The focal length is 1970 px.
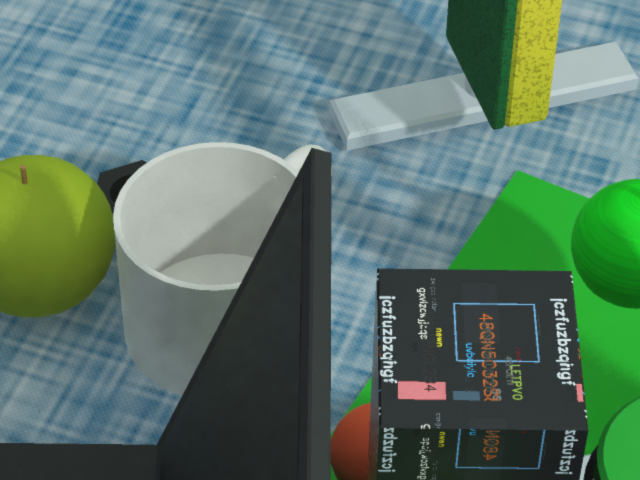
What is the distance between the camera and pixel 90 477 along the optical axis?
2.788 ft

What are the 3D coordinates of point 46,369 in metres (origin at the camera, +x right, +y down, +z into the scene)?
(-0.126, 0.060, 0.908)

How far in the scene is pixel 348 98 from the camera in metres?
1.014

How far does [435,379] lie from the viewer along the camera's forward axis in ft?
2.189

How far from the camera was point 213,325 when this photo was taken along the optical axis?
2.813 feet

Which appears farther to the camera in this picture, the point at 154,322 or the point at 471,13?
the point at 471,13

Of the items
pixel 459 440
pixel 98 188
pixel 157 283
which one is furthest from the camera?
pixel 98 188

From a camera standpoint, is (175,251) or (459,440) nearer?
(459,440)

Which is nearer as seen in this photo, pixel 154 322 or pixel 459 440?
pixel 459 440

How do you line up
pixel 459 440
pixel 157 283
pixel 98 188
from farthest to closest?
pixel 98 188, pixel 157 283, pixel 459 440

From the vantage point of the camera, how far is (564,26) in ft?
3.528

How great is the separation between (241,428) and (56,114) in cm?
34.7

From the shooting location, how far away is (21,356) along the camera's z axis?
2.996 feet

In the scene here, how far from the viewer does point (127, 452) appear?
85.9 cm

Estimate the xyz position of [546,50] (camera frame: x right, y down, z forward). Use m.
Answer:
(0.105, -0.087, 0.909)

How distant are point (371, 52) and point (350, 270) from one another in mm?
158

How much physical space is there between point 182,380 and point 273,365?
19.4 cm

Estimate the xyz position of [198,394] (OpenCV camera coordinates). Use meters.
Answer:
(-0.050, 0.063, 0.807)

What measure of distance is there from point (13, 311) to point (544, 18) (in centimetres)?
27.7

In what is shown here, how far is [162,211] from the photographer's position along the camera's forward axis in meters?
0.917

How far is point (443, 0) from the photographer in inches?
42.88

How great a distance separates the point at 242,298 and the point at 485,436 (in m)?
0.151

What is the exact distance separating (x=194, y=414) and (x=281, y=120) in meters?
0.257
